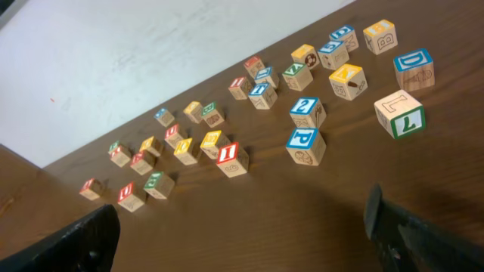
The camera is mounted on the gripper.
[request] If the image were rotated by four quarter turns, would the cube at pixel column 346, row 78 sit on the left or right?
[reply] Right.
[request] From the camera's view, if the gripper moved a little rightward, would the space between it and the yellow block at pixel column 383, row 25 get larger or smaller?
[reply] Smaller.
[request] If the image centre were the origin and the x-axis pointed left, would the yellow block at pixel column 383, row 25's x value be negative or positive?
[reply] Negative.
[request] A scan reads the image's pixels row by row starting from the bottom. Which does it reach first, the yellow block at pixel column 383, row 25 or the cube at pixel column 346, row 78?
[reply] The cube.
